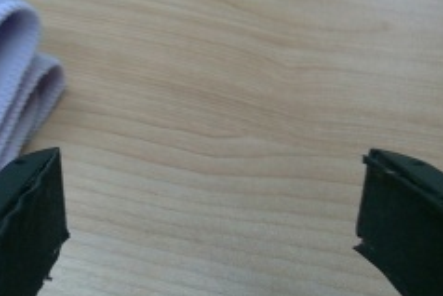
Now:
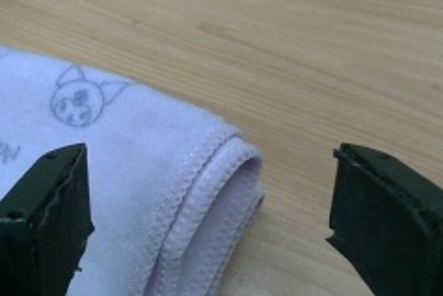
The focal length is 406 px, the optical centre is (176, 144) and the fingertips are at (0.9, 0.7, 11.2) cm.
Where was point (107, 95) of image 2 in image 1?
out of view
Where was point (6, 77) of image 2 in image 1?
out of view
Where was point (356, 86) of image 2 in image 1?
[152, 2]
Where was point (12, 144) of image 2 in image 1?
out of view
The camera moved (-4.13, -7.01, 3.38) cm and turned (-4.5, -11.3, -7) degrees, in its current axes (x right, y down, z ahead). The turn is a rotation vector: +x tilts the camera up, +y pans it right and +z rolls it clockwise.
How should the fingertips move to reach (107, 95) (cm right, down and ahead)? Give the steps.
Same point in image 1: out of view, so can't triangulate
Estimated depth ≈ 13.9 cm
Right of the camera = (x - centre x) × depth / focal length = (107 - 176) × 13.9 / 406 = -2.4 cm
Down from the camera = (y - centre y) × depth / focal length = (95 - 144) × 13.9 / 406 = -1.7 cm
From the fingertips = (right, down, depth) - fingertips = (-2.4, -1.7, 13.9) - (0.9, 0.7, 11.2) = (-3.3, -2.4, 2.7) cm
Is that point where the fingertips would close? no
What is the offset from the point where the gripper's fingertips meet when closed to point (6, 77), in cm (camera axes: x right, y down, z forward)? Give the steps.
Same point in image 1: out of view, so can't triangulate
Estimated depth ≈ 15.1 cm
Right of the camera = (x - centre x) × depth / focal length = (6 - 176) × 15.1 / 406 = -6.3 cm
Down from the camera = (y - centre y) × depth / focal length = (77 - 144) × 15.1 / 406 = -2.5 cm
From the fingertips = (right, down, depth) - fingertips = (-6.3, -2.5, 15.1) - (0.9, 0.7, 11.2) = (-7.2, -3.2, 3.9) cm
Is that point where the fingertips would close? no
